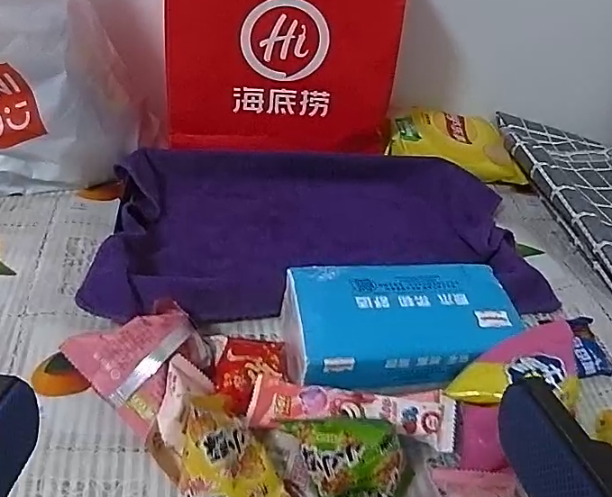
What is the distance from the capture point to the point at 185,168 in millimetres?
541

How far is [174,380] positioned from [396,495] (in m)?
0.15

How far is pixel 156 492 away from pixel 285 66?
0.39 m

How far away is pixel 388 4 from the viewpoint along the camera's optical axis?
0.48 metres

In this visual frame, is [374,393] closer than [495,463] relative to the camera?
No

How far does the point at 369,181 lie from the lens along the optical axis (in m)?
0.58

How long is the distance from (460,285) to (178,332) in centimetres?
19.0

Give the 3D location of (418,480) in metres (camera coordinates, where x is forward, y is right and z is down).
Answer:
(0.312, 0.069, 0.141)

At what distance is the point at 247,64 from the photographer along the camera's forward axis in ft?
1.66

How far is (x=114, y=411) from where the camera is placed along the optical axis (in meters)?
0.33

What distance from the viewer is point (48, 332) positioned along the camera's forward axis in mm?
371

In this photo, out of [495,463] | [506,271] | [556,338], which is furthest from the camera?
[506,271]

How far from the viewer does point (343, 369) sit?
1.054 feet

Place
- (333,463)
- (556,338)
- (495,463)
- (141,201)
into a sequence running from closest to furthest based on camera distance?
(333,463) → (495,463) → (556,338) → (141,201)

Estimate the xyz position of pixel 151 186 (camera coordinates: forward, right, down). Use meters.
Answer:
(0.506, -0.145, -0.058)

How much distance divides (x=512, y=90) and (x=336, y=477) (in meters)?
0.60

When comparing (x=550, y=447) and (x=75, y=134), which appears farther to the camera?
(x=75, y=134)

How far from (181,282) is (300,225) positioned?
163 millimetres

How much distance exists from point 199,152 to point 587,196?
437 millimetres

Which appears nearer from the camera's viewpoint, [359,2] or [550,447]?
[550,447]

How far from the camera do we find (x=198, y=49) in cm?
49.0

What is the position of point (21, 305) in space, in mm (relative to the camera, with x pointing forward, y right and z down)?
(388, -219, 46)

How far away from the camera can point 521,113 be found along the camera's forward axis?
71.5 cm
